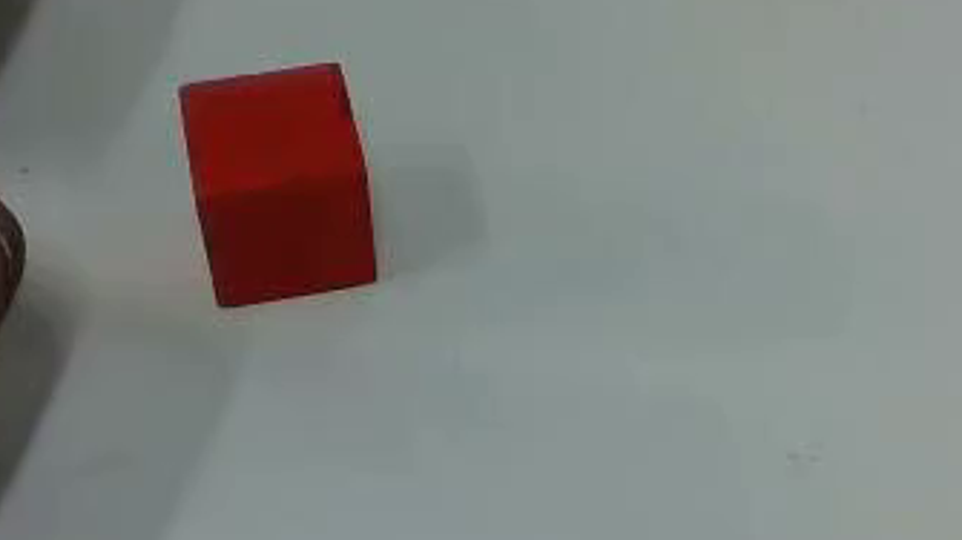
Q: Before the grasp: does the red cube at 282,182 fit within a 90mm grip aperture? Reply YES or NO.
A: YES
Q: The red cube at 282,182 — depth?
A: 0.495m, roughly.
